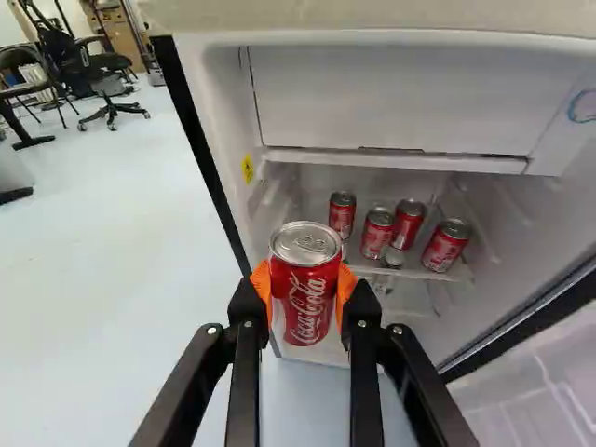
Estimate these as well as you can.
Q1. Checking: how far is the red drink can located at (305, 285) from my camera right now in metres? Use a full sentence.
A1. The red drink can located at (305, 285) has a depth from the camera of 0.171 m.

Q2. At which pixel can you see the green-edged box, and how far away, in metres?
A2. This photo doesn't show any green-edged box.

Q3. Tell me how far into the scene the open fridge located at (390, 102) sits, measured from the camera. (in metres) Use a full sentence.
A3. In this image, the depth of the open fridge located at (390, 102) is roughly 0.231 m.

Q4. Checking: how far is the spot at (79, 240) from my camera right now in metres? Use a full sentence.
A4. Seen from the camera, the spot at (79, 240) lies at a depth of 1.068 m.

